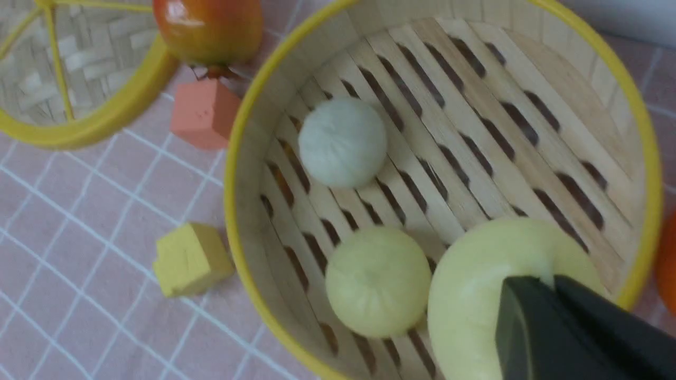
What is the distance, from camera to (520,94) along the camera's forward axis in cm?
28.3

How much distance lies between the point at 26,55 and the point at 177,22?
19.9cm

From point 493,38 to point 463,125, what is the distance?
6.0 centimetres

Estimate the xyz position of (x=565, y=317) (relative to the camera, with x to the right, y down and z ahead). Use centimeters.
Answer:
(4.5, 2.4, 9.5)

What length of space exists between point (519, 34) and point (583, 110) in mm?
63

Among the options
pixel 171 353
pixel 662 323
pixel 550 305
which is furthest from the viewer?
pixel 171 353

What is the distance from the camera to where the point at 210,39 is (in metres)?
0.333

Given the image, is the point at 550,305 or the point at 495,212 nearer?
the point at 550,305

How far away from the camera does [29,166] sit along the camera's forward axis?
0.401 m

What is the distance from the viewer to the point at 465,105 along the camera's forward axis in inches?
11.45

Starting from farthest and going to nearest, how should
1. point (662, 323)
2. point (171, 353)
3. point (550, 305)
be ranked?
point (171, 353) > point (662, 323) > point (550, 305)

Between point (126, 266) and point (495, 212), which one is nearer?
point (495, 212)

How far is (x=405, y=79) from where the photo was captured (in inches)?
12.19

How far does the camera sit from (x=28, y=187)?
39.6 cm

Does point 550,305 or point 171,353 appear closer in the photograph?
point 550,305

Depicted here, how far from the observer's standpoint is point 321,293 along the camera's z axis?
283mm

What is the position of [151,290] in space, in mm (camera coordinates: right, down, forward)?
(-130, 67, 335)

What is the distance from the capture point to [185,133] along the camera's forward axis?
1.103ft

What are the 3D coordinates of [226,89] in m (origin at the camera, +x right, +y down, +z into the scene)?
(-0.080, -0.074, 0.341)

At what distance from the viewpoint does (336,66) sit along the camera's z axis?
0.328m

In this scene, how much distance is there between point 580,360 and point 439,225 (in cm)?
19.8

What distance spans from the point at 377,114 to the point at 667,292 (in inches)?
7.01

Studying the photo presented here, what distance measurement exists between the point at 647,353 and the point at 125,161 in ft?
1.195
